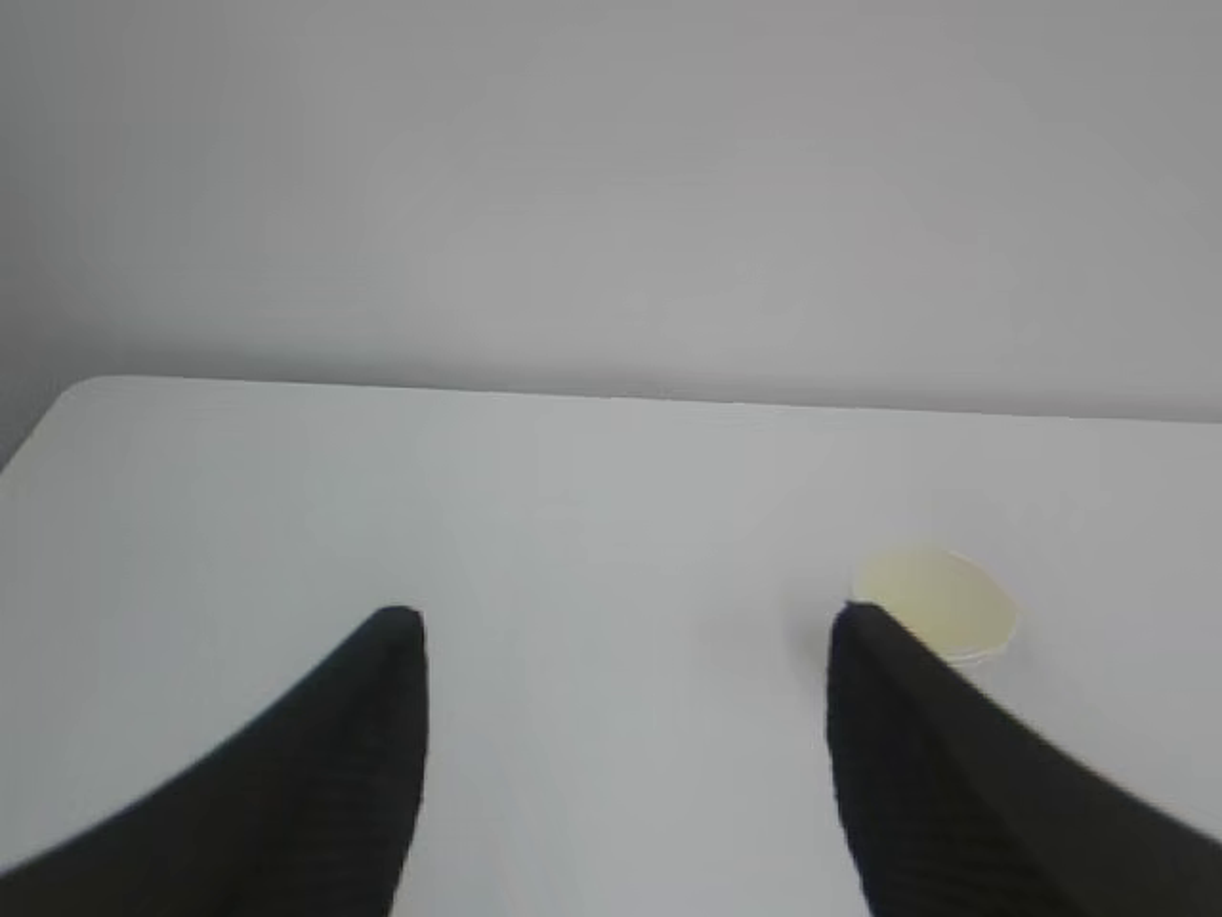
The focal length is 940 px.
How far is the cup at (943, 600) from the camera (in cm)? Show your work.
Actual size ~ 7.4 cm
Edge pixels: (873, 554), (1007, 643)
Apparent size = sqrt((1007 - 873)**2 + (643 - 554)**2) = 161 px
Distance = focal length * actual size / apparent size = 940 * 7.4 / 161 = 43.2 cm
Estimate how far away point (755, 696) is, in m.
0.503
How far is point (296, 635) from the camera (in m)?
0.515
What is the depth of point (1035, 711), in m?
0.505
